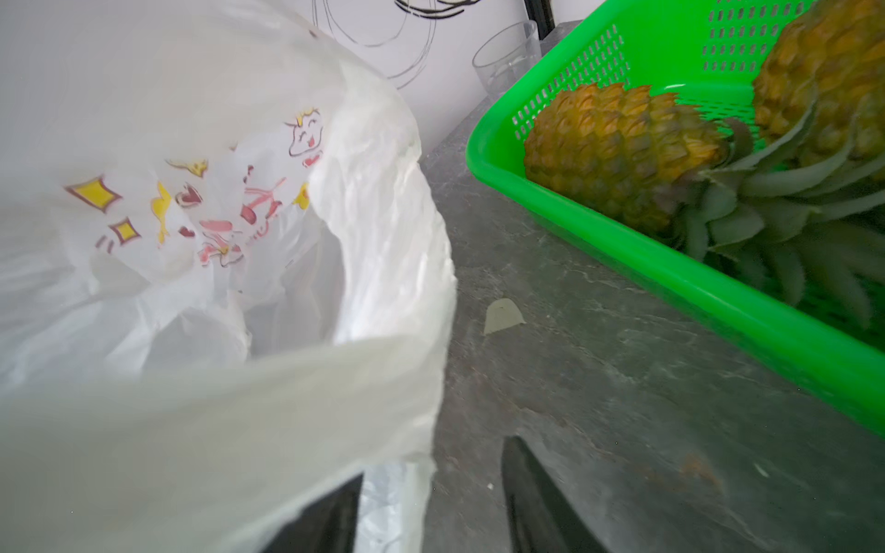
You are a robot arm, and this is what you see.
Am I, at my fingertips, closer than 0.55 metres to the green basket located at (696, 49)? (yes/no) yes
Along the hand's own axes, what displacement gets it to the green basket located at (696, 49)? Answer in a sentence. It's 0.242 metres right, 0.135 metres up and 0.285 metres forward in the gripper's frame.
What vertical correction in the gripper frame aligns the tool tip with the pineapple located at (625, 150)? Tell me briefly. It's 0.067 metres up.
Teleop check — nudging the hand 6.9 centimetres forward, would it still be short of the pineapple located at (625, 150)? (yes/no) yes
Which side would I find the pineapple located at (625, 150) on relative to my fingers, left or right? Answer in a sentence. In this image, the pineapple located at (625, 150) sits on the gripper's right.
